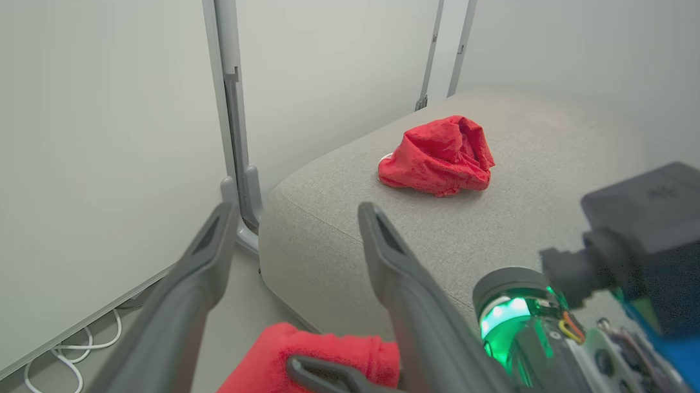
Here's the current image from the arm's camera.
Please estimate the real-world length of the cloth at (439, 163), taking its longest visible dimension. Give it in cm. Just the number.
16.8
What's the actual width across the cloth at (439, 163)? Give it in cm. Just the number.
11.2
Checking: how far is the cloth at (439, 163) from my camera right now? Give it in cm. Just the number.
44.8
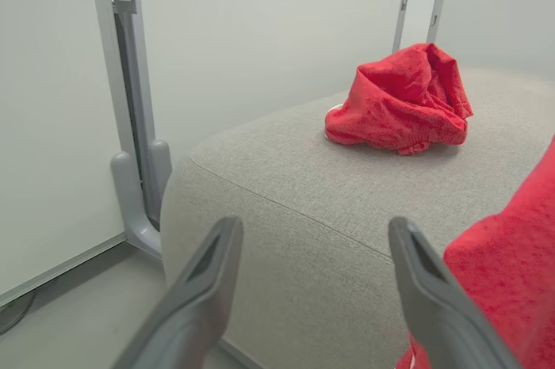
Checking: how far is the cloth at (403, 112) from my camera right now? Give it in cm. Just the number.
41.4
